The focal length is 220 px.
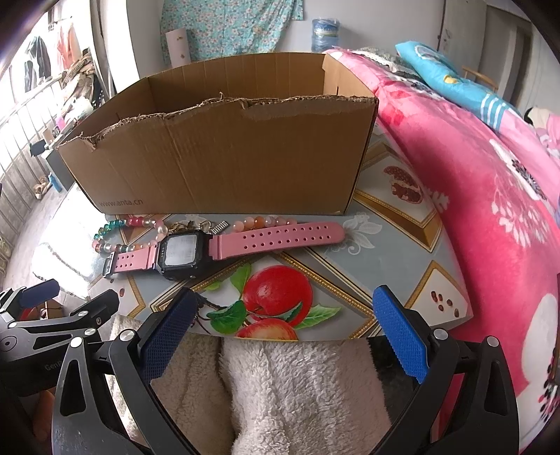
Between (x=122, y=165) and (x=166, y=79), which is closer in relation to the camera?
(x=122, y=165)

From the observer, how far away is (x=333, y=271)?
15.8 cm

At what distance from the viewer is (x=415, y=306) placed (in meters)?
0.139

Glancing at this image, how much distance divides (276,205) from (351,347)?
130 millimetres

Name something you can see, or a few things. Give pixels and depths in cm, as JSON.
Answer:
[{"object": "cardboard box", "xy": [224, 165], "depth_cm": 14.3}]

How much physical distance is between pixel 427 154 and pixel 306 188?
0.245 m

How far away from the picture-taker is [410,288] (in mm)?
149

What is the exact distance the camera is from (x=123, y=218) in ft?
0.615

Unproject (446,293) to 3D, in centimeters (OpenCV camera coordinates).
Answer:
(14.0, 5.6, 14.4)

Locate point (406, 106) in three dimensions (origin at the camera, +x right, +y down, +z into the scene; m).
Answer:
(0.228, -0.236, 0.313)

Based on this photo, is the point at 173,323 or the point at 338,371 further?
the point at 338,371

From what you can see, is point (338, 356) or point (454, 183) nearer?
point (338, 356)

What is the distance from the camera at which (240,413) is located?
0.118m

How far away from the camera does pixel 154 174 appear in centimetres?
14.8

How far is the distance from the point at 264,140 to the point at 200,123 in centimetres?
4.3

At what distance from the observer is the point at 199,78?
0.224 meters

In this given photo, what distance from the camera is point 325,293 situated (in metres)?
0.148

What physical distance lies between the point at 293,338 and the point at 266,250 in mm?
66
